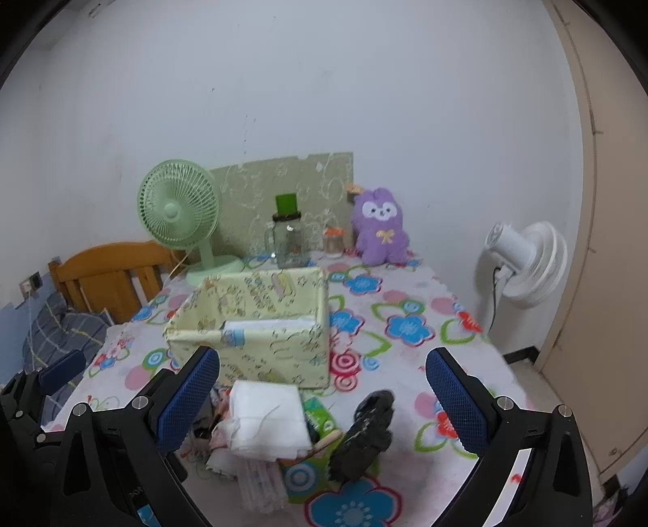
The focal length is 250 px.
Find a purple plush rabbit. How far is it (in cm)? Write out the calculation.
Location: (376, 218)
Opposite edges: (356, 231), (402, 223)
Apparent size = √((402 − 356)² + (231 − 223)²) = 47 px
True size ≈ 11.9 cm
Distance from the camera = focal length × true size / apparent size = 250 × 11.9 / 47 = 63.3 cm
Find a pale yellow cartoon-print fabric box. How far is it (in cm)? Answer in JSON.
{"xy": [275, 355], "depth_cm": 25.6}
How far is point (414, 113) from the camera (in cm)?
56.7
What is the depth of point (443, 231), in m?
0.720
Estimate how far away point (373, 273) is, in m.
0.568
